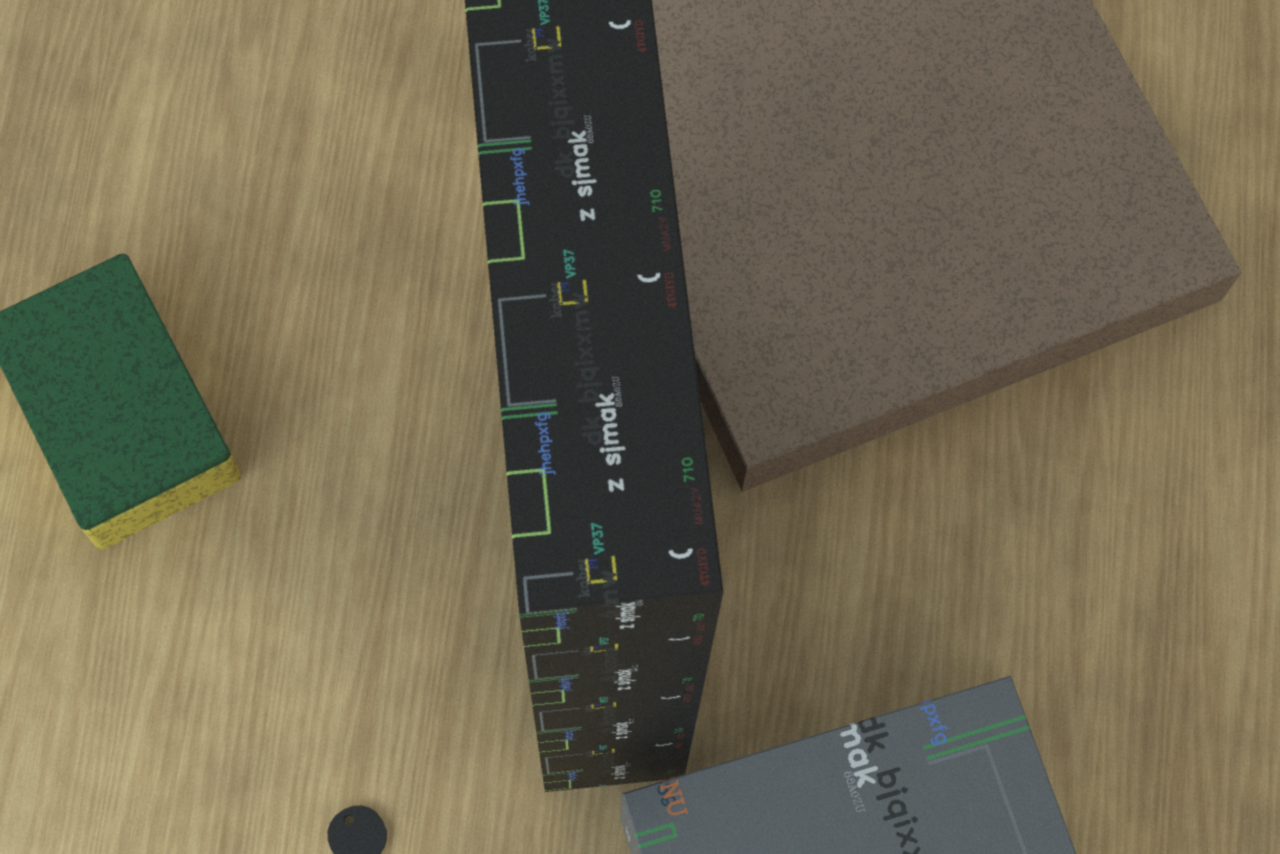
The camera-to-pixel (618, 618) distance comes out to 0.608 m.
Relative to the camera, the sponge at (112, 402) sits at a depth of 0.879 m.
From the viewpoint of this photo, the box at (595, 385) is 0.610 m away.
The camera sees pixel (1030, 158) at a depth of 0.925 m.
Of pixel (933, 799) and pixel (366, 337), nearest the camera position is pixel (933, 799).
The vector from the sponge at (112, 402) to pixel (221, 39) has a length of 0.192 m.
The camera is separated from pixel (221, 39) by 0.974 m.
